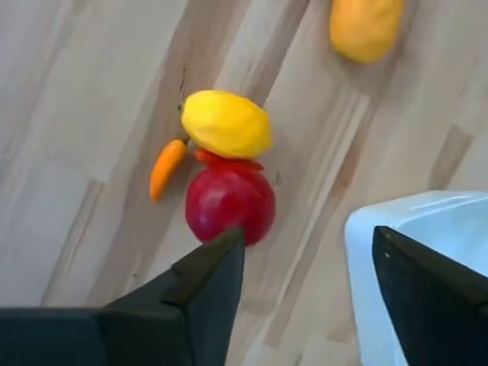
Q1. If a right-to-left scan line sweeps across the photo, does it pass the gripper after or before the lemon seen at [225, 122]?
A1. Before

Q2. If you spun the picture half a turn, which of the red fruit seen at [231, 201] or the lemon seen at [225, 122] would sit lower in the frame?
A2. The lemon

